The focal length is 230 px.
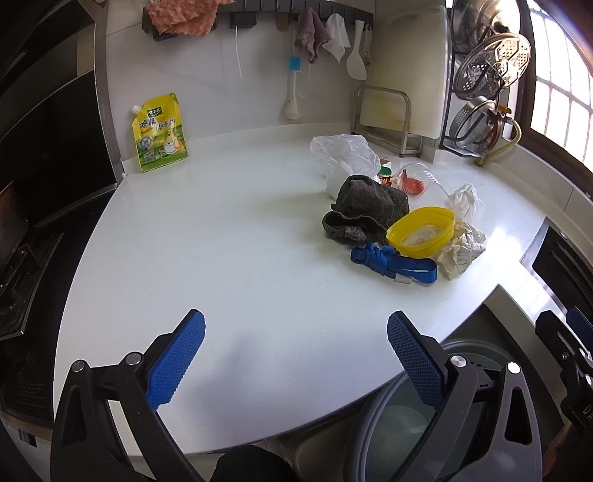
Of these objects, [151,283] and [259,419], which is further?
[151,283]

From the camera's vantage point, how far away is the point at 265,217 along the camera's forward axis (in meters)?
0.276

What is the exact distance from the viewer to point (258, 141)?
21.62 inches

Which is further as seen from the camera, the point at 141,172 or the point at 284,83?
the point at 284,83

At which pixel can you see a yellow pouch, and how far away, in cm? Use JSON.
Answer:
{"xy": [159, 132], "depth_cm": 41.7}

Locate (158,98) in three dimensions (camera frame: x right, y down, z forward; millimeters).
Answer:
(-328, -355, 378)

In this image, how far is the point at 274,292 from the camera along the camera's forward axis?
19.1cm

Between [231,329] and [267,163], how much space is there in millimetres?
349

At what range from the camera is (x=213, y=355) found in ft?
0.475

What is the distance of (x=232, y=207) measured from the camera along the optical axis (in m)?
0.296

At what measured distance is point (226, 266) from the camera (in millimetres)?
213

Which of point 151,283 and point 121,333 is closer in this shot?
point 121,333

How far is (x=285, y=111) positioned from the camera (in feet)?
1.750

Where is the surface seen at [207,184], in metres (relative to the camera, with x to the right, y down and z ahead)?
(-0.153, -0.109, 0.357)

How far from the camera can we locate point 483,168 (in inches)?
21.45

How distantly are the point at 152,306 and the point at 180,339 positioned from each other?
122 millimetres

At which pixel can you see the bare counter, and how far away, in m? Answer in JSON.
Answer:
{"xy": [208, 260], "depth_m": 0.220}

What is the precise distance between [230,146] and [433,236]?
20.28 inches

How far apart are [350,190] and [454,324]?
17.2 cm
